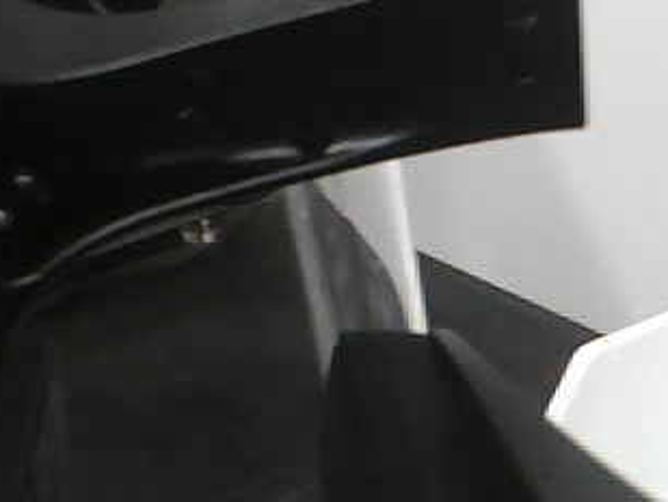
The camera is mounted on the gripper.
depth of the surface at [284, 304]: 40 inches
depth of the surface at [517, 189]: 37 inches
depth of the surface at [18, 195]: 5 inches
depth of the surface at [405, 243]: 5 inches
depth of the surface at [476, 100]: 5 inches
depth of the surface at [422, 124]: 5 inches
